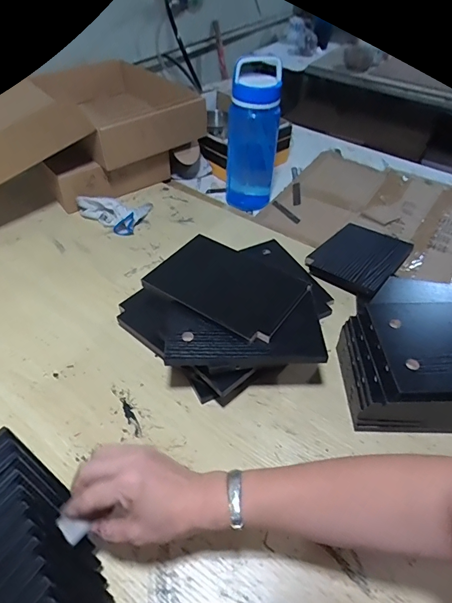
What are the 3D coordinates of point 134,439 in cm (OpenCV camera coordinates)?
(-11.6, 17.5, 50.5)

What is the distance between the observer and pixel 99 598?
1.144 ft

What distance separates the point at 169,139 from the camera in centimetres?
83.0

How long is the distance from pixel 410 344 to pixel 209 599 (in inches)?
13.94

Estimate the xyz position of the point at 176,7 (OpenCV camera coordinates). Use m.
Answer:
(-0.149, -0.891, 1.206)

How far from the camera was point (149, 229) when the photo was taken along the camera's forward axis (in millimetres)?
798

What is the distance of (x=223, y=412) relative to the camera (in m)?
0.535

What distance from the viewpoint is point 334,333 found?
2.070ft

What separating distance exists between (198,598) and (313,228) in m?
0.706

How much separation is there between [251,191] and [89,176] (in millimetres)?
338

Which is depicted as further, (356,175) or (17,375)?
(356,175)

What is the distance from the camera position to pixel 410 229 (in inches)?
31.87

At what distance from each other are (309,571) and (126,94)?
1.017 meters

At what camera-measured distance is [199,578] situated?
0.405 metres

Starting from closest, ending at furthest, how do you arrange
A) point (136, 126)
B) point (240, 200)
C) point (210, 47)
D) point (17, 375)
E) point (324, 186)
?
point (17, 375) → point (136, 126) → point (240, 200) → point (324, 186) → point (210, 47)

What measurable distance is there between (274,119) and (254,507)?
2.188 ft

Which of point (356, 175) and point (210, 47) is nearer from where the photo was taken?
point (356, 175)

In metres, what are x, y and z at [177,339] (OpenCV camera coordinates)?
(-0.062, 0.049, 0.514)

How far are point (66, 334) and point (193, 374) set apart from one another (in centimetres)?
22.1

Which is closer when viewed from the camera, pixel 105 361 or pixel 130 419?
pixel 130 419

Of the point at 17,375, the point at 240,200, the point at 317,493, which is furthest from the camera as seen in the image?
the point at 240,200

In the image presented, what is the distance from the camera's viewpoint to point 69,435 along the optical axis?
50.6cm

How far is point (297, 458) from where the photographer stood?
19.39 inches
